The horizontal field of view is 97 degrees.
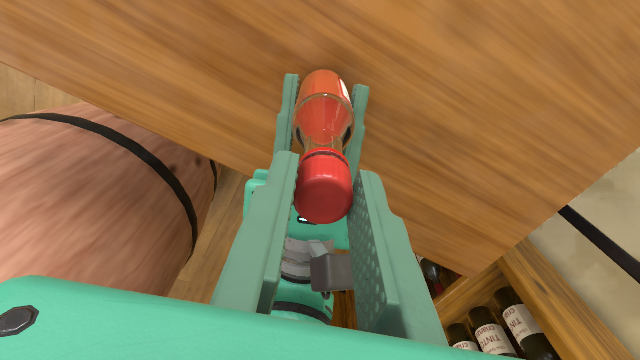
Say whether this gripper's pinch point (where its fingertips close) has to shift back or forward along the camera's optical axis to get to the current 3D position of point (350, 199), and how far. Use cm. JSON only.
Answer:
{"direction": "back", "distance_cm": 2.6}

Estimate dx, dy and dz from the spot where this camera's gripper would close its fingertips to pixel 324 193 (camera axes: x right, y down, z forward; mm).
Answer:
(0, 12, -27)

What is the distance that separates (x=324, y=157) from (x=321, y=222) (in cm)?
2.9

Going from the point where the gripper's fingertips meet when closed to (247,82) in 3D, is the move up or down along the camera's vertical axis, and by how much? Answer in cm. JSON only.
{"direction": "up", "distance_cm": 9.1}

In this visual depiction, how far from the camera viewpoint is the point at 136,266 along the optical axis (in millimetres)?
567

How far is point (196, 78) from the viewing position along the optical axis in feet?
0.92

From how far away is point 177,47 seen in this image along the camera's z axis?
0.27 metres

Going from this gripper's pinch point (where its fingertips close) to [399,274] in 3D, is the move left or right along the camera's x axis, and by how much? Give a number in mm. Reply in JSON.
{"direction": "right", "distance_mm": 20}

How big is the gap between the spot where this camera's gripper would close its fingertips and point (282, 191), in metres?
0.05

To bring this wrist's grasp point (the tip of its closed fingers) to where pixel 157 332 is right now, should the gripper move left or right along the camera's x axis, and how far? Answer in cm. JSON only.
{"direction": "left", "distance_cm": 2.5}

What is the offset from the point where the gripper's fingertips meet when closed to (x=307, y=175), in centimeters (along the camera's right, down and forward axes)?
(-0.7, 0.5, -2.8)

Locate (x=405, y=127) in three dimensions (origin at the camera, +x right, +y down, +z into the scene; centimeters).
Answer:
(9.2, -5.7, 30.5)

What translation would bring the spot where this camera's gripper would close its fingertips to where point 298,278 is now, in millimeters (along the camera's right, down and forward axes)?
(-21, 94, 104)

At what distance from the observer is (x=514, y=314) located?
0.74 meters

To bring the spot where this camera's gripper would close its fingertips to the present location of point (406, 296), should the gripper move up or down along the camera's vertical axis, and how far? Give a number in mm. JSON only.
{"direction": "down", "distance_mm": 36}

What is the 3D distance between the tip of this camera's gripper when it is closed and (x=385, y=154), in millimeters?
191

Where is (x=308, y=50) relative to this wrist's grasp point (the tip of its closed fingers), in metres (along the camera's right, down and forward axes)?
(-0.013, -0.115, 0.121)

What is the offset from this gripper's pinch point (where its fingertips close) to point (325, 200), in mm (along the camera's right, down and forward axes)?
(0, 15, -25)

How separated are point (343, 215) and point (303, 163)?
0.098 feet

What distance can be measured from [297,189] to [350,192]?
0.02 metres
